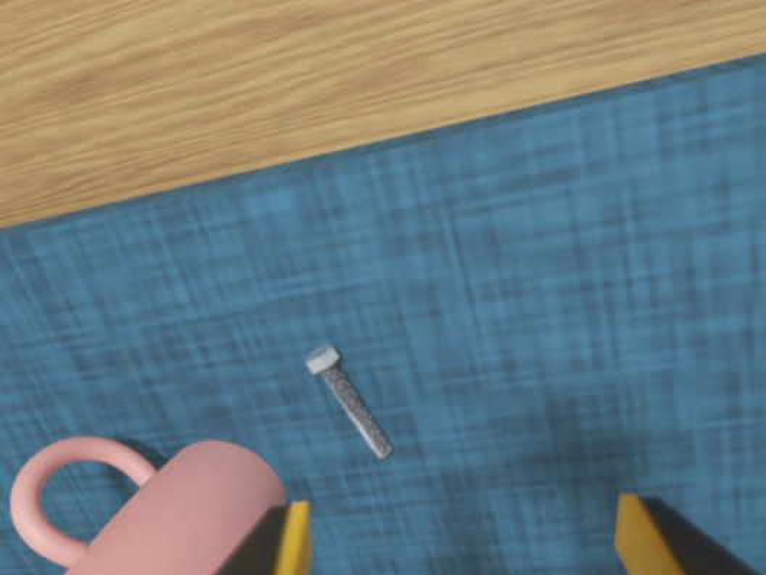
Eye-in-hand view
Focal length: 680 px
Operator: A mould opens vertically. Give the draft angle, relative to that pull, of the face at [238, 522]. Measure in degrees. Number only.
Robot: 4
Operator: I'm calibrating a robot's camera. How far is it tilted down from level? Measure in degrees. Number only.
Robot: 64
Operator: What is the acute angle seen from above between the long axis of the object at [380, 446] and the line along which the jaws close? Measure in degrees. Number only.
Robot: 61
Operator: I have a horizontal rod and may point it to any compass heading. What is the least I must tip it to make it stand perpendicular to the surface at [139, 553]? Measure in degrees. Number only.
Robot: 1
